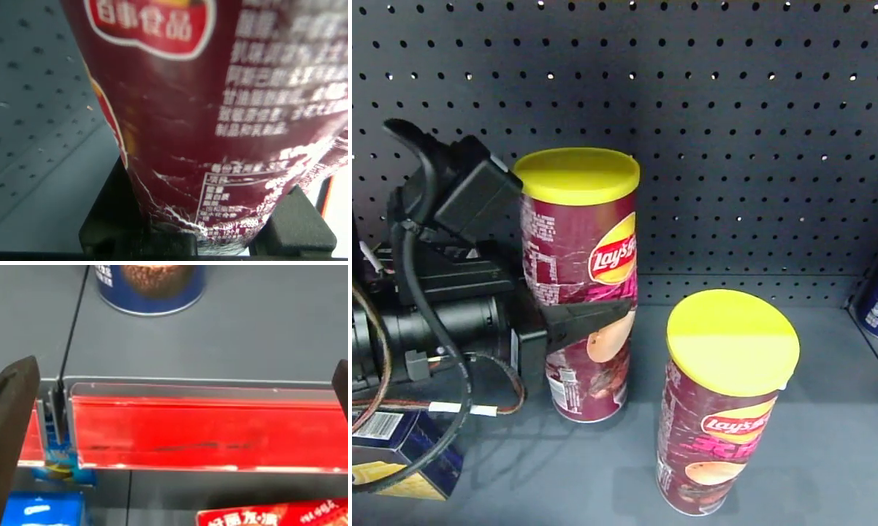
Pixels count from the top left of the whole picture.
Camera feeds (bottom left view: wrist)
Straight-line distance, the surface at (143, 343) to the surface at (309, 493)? 45.1cm
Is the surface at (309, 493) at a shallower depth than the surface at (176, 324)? nope
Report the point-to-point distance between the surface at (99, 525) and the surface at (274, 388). 44.9cm
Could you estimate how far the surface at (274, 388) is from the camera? 19.0cm
